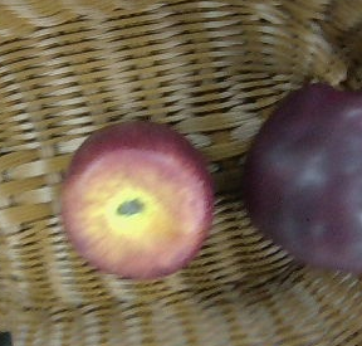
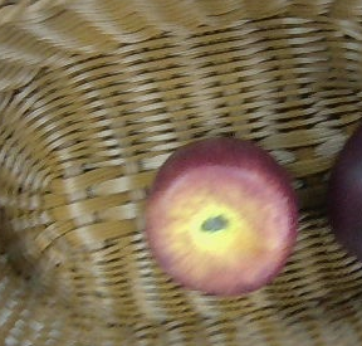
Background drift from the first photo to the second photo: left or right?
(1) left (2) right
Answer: (2)
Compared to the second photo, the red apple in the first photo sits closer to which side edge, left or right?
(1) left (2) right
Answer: (1)
